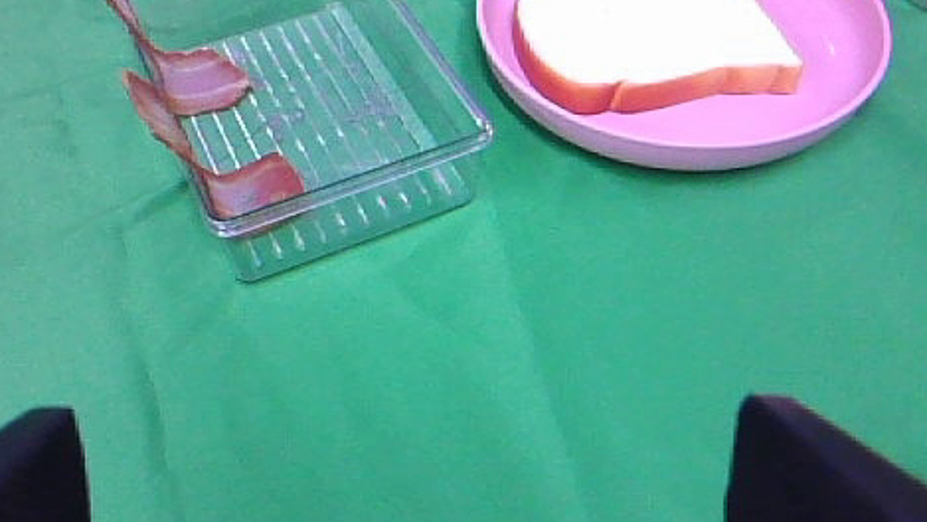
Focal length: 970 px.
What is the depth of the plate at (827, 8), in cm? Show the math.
Real size ≈ 20.8 cm
Edges: (479, 31), (890, 31)
Apparent size = 890 - 479 = 411 px
Depth = focal length × real size / apparent size = 970 × 20.8 / 411 = 49.1 cm
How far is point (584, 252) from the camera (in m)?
0.45
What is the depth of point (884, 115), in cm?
50.1
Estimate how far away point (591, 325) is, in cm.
42.4
